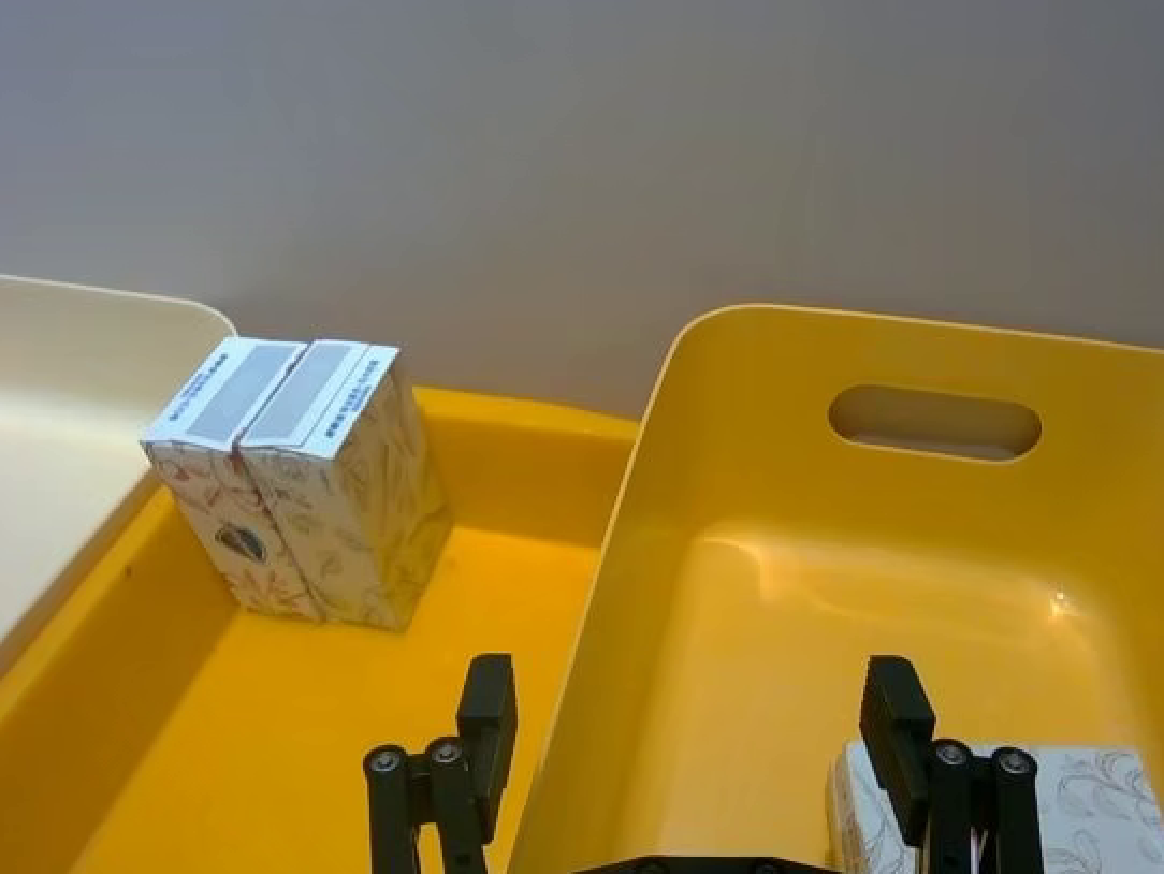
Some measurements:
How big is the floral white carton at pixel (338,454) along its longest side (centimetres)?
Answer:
10.9
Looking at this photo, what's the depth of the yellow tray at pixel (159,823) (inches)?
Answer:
11.5
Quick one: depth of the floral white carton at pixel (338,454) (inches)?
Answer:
10.8
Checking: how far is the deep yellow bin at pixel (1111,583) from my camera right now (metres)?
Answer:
0.344
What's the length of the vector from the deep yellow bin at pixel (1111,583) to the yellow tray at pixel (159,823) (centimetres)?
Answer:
37.3
